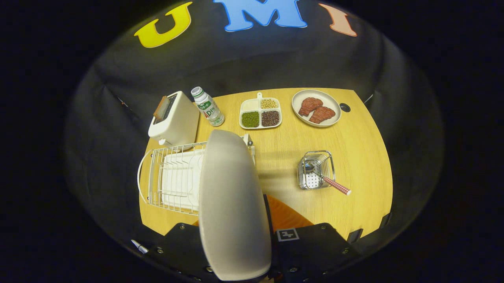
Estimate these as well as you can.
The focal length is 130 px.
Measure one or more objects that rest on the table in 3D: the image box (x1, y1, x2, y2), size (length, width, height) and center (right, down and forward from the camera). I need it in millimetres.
1. metal wire basket: [297, 151, 335, 189]; [126, 126, 73]; [189, 84, 321] mm

